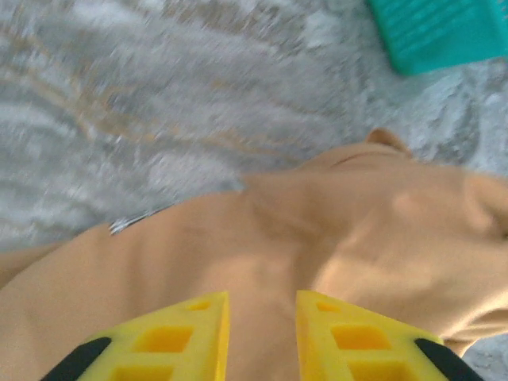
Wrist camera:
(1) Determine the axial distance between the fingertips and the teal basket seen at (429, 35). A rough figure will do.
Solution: 23 cm
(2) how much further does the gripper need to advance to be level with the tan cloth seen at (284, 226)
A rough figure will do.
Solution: 9 cm
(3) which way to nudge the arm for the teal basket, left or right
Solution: right
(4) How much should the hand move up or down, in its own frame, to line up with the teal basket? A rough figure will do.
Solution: 8 cm up
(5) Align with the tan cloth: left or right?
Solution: right
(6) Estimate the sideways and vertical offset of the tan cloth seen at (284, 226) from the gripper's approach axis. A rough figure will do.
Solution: 1 cm right; 3 cm down
